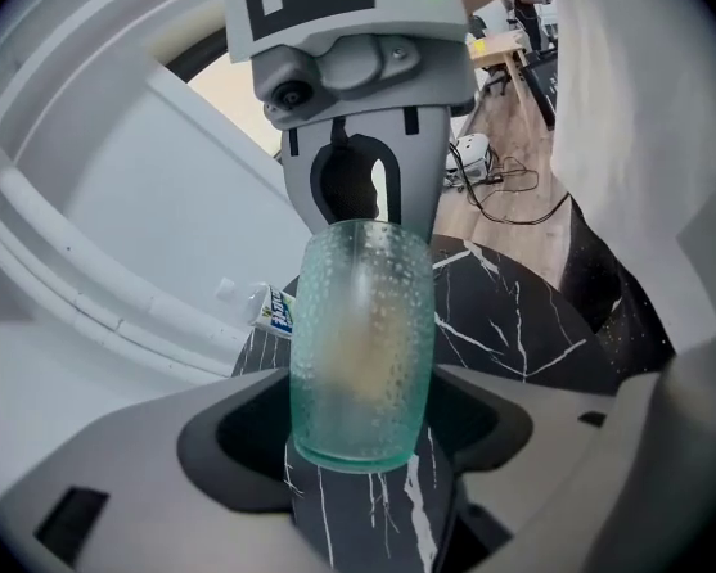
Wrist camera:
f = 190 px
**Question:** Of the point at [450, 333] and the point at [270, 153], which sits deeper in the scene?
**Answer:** The point at [270, 153]

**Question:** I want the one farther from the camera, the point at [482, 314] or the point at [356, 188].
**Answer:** The point at [482, 314]

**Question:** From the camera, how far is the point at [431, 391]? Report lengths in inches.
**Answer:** Around 4 inches

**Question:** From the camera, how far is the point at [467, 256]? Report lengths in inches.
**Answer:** Around 10 inches

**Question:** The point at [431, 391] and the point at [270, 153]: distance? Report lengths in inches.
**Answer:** Around 56 inches

